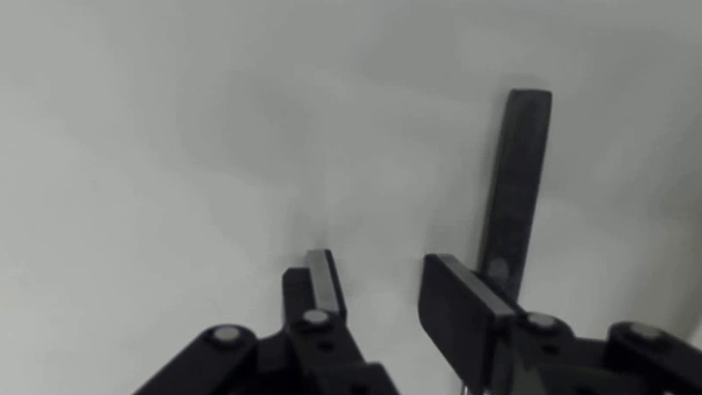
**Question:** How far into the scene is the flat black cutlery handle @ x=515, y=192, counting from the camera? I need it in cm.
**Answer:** 16.5 centimeters

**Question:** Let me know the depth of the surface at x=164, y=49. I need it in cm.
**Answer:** 15.1 centimeters

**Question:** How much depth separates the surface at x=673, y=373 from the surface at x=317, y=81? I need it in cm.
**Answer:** 4.3 centimeters

